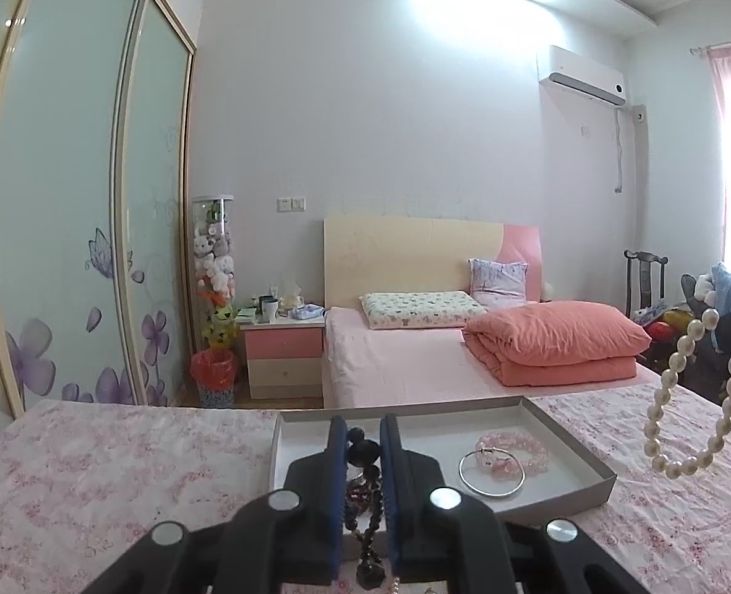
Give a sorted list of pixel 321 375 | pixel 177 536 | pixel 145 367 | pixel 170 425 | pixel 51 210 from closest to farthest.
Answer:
pixel 177 536, pixel 170 425, pixel 51 210, pixel 145 367, pixel 321 375

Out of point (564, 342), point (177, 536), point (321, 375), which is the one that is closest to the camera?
point (177, 536)

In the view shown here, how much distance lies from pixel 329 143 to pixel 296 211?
477mm

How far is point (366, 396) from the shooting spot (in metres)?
1.209

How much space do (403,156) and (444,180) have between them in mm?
310

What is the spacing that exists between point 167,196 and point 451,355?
5.631ft

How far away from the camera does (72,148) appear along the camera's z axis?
96.0 centimetres

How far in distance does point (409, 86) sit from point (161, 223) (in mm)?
1743

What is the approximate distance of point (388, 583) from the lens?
0.720 ft

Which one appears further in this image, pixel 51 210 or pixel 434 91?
pixel 434 91

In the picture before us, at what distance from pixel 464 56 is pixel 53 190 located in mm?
2537

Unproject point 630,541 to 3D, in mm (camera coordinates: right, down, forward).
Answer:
(241, 211, 224)

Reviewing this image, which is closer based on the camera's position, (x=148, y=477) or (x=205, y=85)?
(x=148, y=477)

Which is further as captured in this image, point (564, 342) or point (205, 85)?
point (205, 85)

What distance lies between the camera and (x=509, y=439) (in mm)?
411

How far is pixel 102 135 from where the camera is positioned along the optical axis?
1152 mm

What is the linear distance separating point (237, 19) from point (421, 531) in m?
2.871

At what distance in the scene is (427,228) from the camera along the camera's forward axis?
2346mm

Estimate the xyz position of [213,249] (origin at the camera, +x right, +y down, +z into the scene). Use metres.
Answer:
(-0.865, -0.283, 2.041)

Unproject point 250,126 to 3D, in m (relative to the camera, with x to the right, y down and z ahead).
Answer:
(-0.713, -1.081, 2.142)

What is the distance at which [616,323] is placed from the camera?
1291mm

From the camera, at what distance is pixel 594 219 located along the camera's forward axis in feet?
8.474

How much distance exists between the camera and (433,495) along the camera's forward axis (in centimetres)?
7.4
